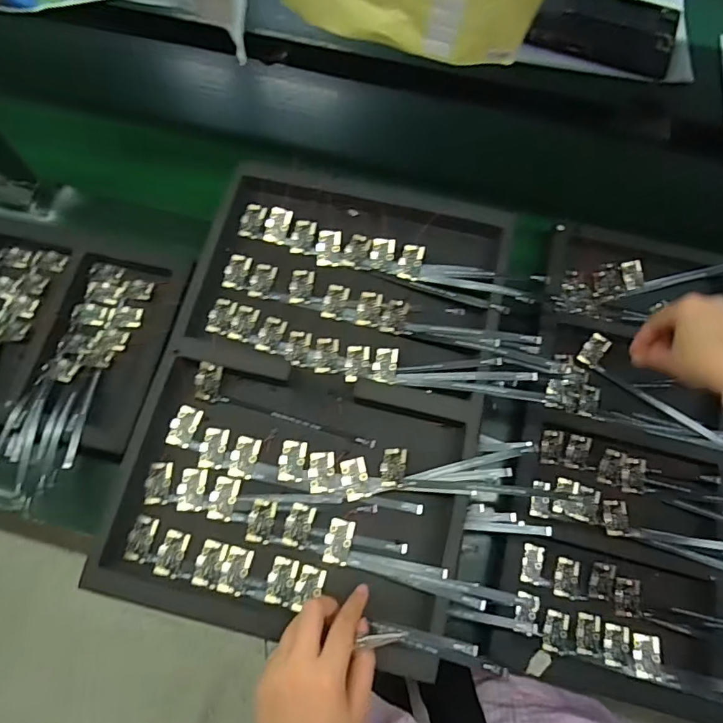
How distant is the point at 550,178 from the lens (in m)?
0.841

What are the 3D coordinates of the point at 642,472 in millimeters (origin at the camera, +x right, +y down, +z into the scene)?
(297, 117, 519)

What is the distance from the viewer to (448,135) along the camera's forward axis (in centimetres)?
87.8

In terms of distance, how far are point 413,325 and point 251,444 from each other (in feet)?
0.641

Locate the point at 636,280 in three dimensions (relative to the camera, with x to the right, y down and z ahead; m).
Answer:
(0.331, -0.098, 0.592)

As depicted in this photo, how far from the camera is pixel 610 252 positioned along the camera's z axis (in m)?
0.610

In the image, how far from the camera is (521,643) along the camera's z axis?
1.531 ft

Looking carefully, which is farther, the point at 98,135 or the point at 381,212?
the point at 98,135

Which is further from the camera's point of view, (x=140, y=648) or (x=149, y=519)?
(x=140, y=648)

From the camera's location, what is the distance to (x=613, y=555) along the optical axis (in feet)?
1.606

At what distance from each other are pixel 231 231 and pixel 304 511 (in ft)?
0.988

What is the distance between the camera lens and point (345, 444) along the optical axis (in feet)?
1.519

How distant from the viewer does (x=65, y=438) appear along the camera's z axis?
1.599 ft

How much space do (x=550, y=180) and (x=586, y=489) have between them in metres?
0.554

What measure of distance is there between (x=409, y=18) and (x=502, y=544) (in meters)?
0.449

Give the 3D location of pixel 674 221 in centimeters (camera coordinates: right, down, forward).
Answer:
(45.7, -20.5, 71.8)

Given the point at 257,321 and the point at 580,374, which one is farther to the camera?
the point at 580,374

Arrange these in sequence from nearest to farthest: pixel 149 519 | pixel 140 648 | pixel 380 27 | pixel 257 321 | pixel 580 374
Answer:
pixel 380 27 < pixel 149 519 < pixel 257 321 < pixel 580 374 < pixel 140 648

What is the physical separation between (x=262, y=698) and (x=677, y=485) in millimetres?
446

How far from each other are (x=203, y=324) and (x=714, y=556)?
0.558m

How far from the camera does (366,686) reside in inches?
14.22

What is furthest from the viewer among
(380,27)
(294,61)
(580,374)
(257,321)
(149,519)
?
(294,61)

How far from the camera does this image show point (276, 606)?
0.416 m
